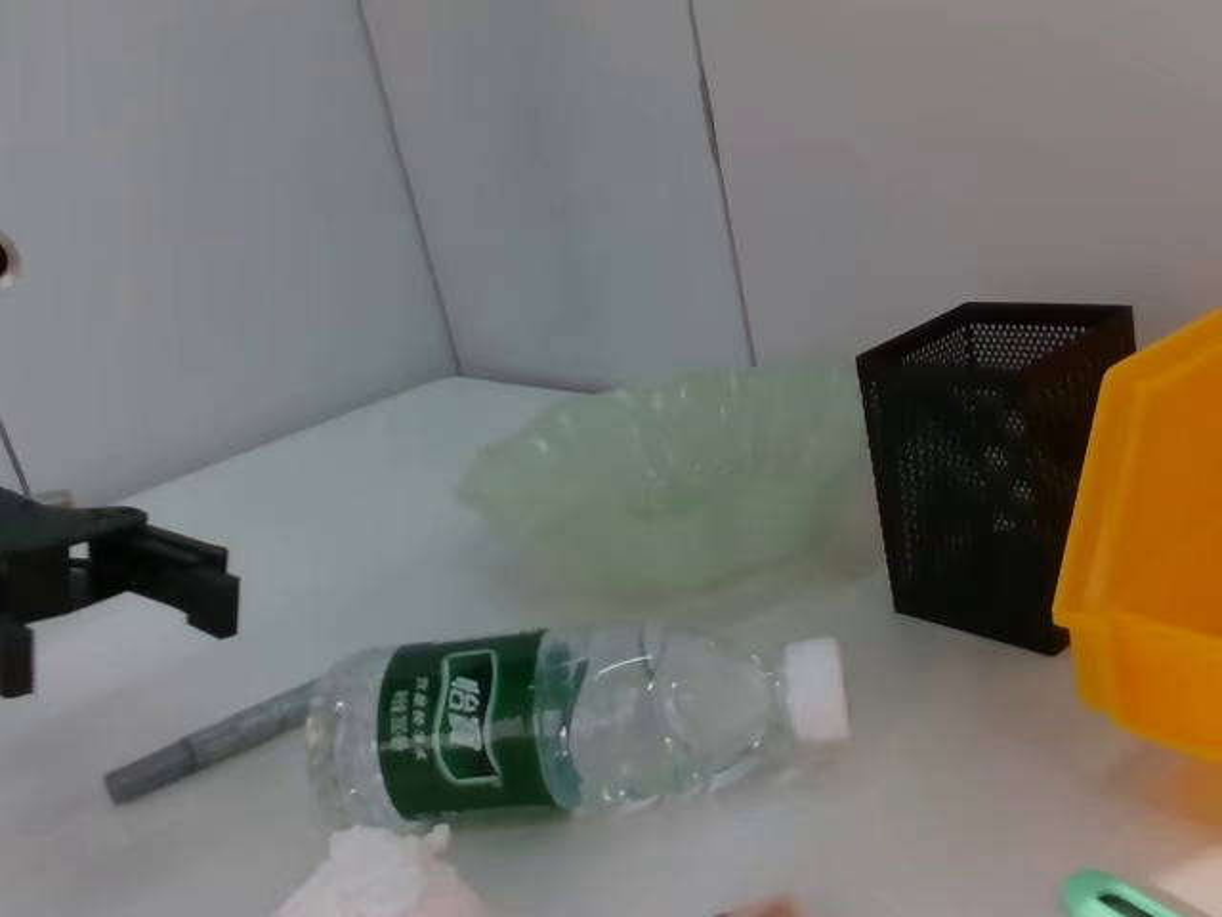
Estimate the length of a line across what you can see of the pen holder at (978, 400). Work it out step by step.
Real size ≈ 12.9 cm
Edges: (934, 622), (1008, 303)
Apparent size = √((1008 - 934)² + (622 - 303)²) = 327 px
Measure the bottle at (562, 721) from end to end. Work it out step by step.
Real size ≈ 17.5 cm
Edges: (309, 743), (845, 697)
Apparent size = √((845 - 309)² + (743 - 697)²) = 538 px
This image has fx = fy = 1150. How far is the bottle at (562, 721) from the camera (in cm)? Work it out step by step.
Distance = focal length · real size / apparent size = 1150 · 17.5 / 538 = 37.4 cm
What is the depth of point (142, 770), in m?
0.457
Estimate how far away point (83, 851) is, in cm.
43.2
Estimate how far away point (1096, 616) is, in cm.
31.9
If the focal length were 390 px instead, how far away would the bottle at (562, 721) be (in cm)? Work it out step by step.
Distance = focal length · real size / apparent size = 390 · 17.5 / 538 = 12.7 cm
